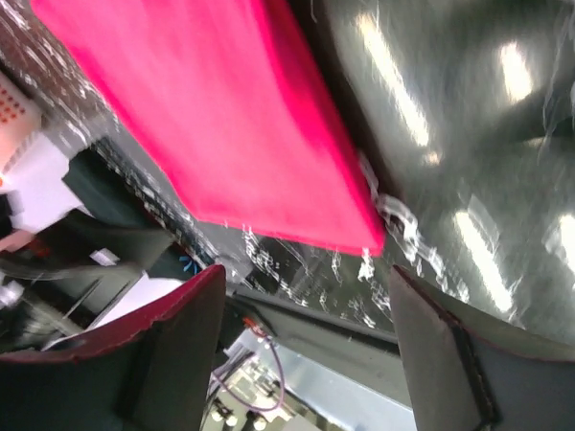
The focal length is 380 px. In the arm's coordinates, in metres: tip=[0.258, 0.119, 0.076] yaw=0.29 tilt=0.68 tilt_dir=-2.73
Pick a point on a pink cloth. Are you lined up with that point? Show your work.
Pink cloth: pixel (207, 73)
Going straight down, the gripper lands at: (395, 172)
Offset right in the picture ≈ -0.104 m
Offset up in the picture ≈ 0.022 m
Picture right, in the arm's axes = (cos(yaw), sin(yaw)) = (cos(0.29), sin(0.29)) = (0.958, 0.286)
Picture up, in the arm's axes = (-sin(yaw), cos(yaw)) = (-0.286, 0.958)
Move = offset right * picture right + offset up * picture up = -0.104 * (0.958, 0.286) + 0.022 * (-0.286, 0.958) = (-0.106, -0.009) m
Target = tip + move = (0.258, 0.119) + (-0.106, -0.009) = (0.152, 0.110) m
Distance to move = sqrt((-0.106)^2 + (-0.009)^2) = 0.106 m
Lined up (within 0.02 m)? 0.106 >= 0.02, so no
